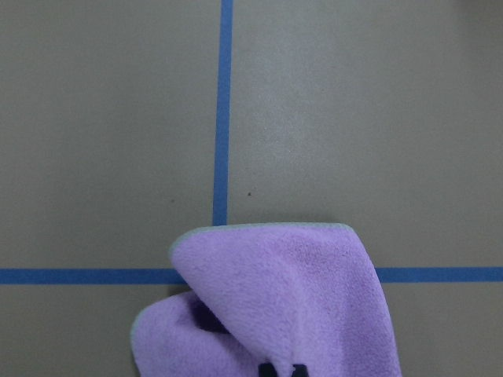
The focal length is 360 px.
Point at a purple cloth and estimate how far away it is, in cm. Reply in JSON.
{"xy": [294, 290], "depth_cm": 18.6}
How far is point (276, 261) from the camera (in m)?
0.19
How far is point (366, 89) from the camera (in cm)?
29.0
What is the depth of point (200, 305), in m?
0.21
